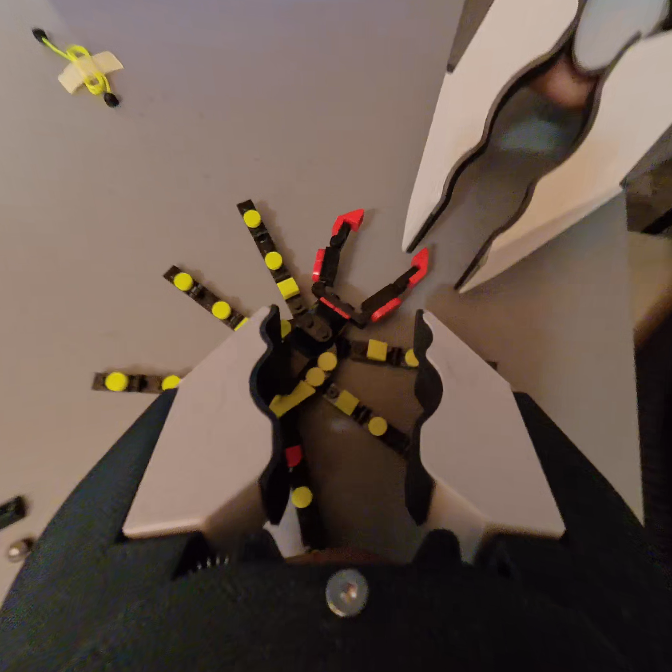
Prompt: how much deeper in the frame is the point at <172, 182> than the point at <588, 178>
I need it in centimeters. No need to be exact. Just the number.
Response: 8

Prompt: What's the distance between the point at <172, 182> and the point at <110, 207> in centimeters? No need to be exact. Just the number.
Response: 3

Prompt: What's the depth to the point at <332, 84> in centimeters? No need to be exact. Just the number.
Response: 22

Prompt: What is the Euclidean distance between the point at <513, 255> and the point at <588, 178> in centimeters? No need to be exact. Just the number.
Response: 3

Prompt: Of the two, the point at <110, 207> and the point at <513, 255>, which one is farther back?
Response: point at <110, 207>

